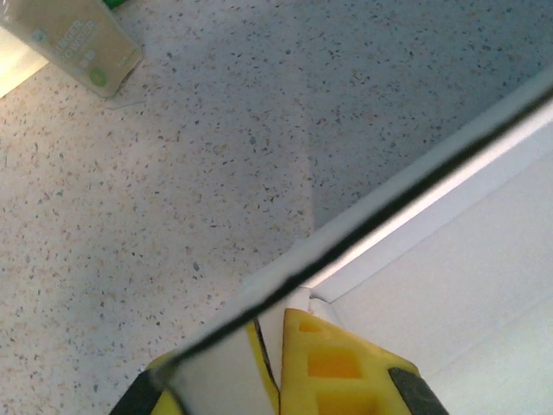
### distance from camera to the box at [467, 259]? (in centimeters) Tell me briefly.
Roughly 19.2 cm.

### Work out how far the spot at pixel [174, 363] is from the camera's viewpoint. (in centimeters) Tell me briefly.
About 6.4 cm.

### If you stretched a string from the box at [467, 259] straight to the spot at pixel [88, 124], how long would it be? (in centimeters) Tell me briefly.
That's roughly 25.4 cm.

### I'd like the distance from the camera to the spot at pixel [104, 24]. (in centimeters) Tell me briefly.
Approximately 18.4 cm.

